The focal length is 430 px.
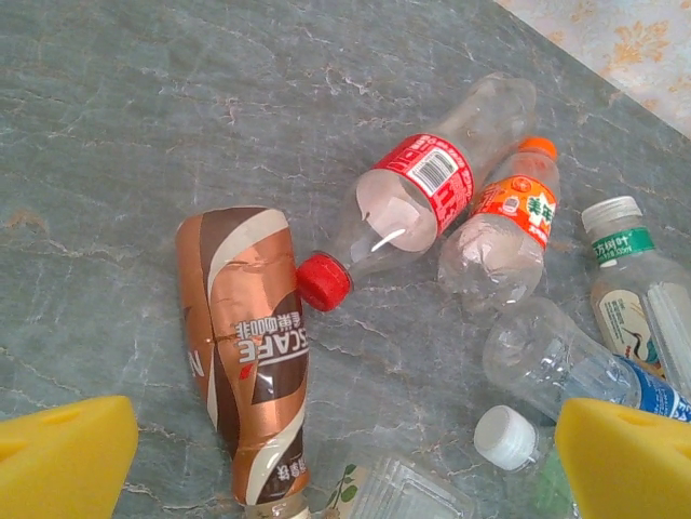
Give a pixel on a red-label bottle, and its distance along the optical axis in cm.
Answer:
[417,195], 24.5 cm

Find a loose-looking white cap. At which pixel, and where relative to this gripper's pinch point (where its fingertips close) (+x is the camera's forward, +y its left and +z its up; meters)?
(505, 436), offset (0.141, -0.091, -0.063)

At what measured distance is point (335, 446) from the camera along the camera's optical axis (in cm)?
24.1

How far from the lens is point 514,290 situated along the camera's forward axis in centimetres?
26.5

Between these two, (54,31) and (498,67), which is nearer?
(54,31)

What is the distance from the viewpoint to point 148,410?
215 mm

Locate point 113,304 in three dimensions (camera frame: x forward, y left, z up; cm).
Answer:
(22.6, 12.1, -2.3)

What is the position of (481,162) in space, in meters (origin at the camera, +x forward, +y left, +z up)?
(0.279, -0.093, 0.064)

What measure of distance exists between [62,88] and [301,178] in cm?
15.5

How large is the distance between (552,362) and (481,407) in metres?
0.06

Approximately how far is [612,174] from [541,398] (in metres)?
0.28

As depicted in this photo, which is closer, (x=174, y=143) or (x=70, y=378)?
(x=70, y=378)

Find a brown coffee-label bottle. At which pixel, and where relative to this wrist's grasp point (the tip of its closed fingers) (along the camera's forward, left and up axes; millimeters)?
[244,347], offset (95, 44, -4)

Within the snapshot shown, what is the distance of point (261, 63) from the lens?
313mm

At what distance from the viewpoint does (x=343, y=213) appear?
0.869ft

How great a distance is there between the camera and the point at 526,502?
10.44 inches

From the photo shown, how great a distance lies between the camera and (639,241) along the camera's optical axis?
32.3 centimetres

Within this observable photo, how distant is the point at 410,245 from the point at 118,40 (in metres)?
0.23

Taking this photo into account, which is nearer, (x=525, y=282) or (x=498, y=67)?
(x=525, y=282)

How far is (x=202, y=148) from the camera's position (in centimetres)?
27.3

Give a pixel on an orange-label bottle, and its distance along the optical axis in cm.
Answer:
(503, 217), 27.1 cm
